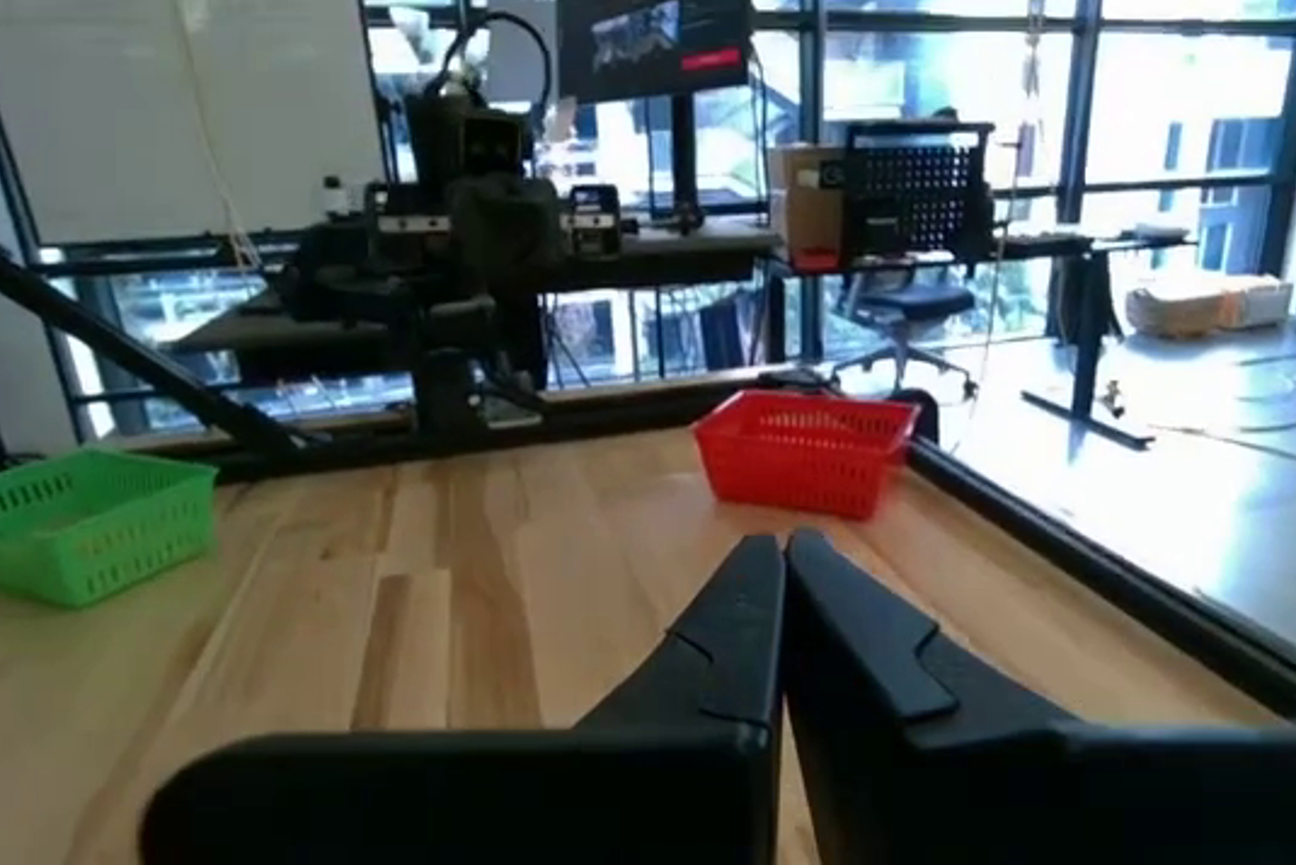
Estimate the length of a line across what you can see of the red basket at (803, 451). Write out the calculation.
Real span: about 14.5 cm
Edges: (699, 444), (899, 462)
Apparent span = sqrt((899 - 699)^2 + (462 - 444)^2) = 201 px
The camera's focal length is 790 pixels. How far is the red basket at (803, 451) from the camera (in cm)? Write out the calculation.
Depth = focal length * real span / apparent span = 790 * 14.5 / 201 = 57.0 cm
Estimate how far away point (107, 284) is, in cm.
299.5
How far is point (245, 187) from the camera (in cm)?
284.6
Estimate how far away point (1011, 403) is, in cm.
349.3
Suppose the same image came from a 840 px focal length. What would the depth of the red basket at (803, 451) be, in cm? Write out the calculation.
Depth = focal length * real span / apparent span = 840 * 14.5 / 201 = 60.6 cm
